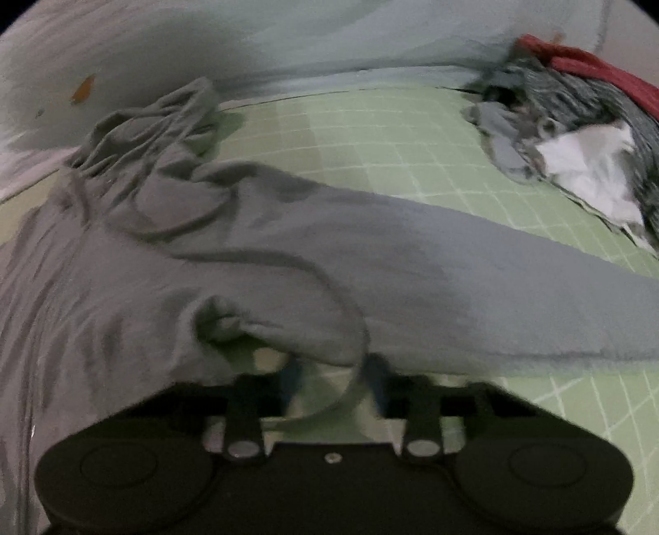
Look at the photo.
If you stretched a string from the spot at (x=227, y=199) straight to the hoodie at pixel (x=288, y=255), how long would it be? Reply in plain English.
The straight-line distance between the spot at (x=227, y=199) and the hoodie at pixel (x=288, y=255) is 78 mm.
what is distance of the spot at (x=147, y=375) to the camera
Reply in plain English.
Looking through the camera, the spot at (x=147, y=375) is about 140 mm away.
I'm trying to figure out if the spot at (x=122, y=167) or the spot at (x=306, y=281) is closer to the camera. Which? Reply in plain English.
Between the spot at (x=306, y=281) and the spot at (x=122, y=167), the nearer to the camera turns out to be the spot at (x=306, y=281).
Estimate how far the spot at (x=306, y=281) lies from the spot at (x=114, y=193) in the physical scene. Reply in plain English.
The 3D distance between the spot at (x=114, y=193) and the spot at (x=306, y=281) comes to 237 mm.
